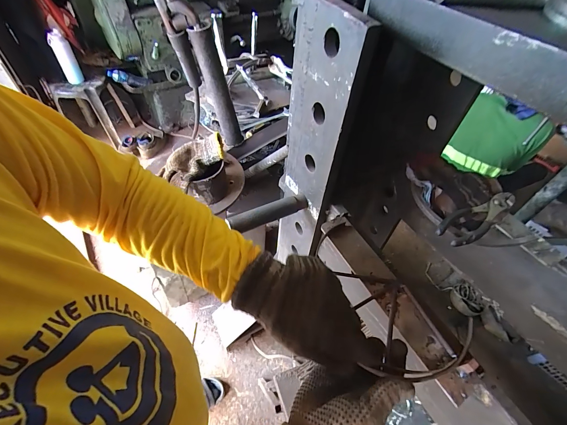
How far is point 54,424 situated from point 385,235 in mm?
783

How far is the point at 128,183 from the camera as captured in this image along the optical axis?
0.967ft

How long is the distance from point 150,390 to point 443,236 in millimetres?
624

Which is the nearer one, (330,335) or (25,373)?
(25,373)

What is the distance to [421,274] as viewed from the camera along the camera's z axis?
152.2 cm

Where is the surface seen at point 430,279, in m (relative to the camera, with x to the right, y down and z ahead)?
(0.775, 0.354, 1.484)

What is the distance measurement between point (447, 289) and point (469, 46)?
1.374m

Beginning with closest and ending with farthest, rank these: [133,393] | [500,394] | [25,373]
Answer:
1. [25,373]
2. [133,393]
3. [500,394]

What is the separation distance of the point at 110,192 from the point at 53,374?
0.533ft

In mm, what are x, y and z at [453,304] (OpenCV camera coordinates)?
(843, 455, 1396)

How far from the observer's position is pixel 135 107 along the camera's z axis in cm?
228.3

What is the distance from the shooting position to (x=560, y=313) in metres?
0.469

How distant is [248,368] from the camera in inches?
46.55

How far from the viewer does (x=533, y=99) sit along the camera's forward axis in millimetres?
254

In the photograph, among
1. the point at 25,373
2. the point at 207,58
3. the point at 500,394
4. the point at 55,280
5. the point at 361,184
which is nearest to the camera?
the point at 25,373

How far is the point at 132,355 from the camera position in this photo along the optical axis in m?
0.245

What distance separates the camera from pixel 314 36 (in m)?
0.365

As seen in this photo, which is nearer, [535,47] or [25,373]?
[25,373]

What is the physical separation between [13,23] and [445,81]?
7.805ft

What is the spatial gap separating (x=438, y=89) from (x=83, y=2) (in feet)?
6.756

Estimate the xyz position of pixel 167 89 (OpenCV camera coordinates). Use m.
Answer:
(-0.845, -0.892, 2.044)

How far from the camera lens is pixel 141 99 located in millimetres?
2269

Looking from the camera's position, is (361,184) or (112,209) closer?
(112,209)
